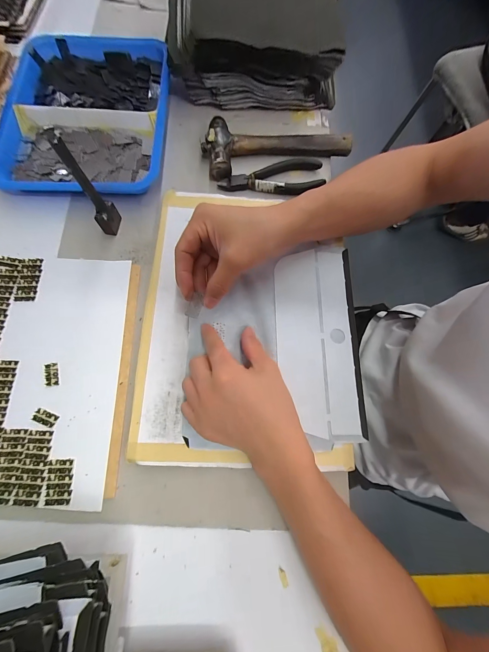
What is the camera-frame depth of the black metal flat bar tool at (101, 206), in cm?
28.7
